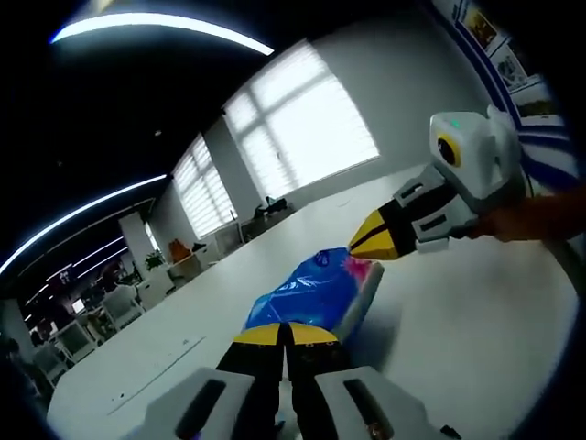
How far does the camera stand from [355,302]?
5.77 inches

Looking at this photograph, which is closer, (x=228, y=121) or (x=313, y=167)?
(x=313, y=167)

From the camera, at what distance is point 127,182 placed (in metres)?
3.237

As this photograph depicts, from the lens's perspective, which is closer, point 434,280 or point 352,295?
point 352,295

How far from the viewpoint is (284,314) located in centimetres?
13.0

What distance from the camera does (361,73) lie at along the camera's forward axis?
4.914 ft

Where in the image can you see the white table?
(476,312)

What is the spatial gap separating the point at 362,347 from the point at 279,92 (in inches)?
113.54

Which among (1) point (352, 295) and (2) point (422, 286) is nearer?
(1) point (352, 295)

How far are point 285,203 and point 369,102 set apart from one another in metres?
1.607

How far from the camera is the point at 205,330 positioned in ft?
1.103

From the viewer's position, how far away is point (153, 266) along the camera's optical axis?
9.619ft

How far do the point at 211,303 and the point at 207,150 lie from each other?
3.571 m

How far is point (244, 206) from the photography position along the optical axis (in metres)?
3.211

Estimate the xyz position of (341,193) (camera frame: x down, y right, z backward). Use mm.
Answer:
(-299, 395, -1419)

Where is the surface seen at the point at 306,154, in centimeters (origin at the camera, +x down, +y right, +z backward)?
(-101.0, 22.0, -234.3)

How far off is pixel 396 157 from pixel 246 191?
89.63 inches

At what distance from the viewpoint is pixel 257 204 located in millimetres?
3047

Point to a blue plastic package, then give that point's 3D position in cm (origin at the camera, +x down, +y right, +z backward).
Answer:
[311, 294], at (4.7, 1.7, -14.3)
